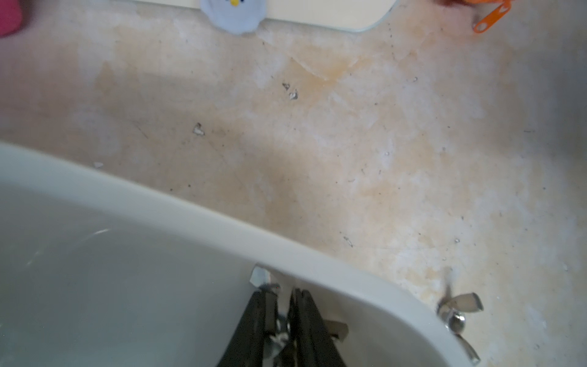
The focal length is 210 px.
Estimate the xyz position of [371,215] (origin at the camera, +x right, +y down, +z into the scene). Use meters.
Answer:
(0.049, 0.017, 0.118)

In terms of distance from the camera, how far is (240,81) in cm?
10.9

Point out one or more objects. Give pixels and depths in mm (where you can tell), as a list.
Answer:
- wing nut (279,338): 76 mm
- storage box (197,219)

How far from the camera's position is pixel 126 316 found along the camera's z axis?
0.09 m

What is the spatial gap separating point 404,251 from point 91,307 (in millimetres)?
155

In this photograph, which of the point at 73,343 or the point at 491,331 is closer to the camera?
the point at 73,343

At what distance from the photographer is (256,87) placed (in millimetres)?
111

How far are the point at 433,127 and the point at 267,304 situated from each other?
0.14 metres

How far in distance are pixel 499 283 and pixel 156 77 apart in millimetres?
232

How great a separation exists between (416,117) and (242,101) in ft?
0.36

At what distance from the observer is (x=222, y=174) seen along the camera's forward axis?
0.10 metres

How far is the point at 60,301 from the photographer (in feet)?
0.27

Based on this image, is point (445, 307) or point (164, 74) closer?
point (164, 74)

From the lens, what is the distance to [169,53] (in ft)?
0.34

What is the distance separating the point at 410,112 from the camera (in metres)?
0.13

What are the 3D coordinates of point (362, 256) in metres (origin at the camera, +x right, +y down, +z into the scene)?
(0.043, 0.038, 0.114)

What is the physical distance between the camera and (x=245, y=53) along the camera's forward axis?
11.1 centimetres
